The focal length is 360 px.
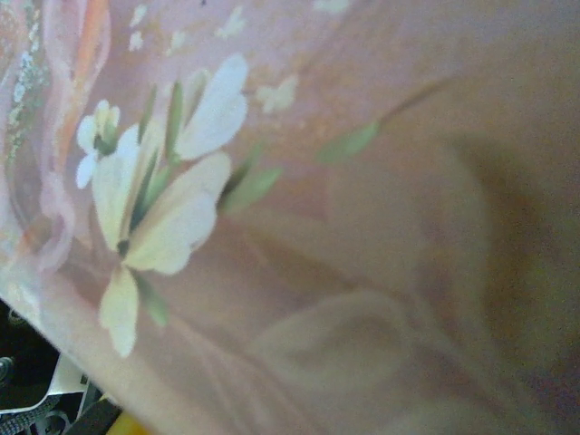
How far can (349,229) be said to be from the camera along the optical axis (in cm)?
7.4

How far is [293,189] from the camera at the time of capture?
0.266 ft

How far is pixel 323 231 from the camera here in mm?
76

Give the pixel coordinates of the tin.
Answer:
[362, 181]
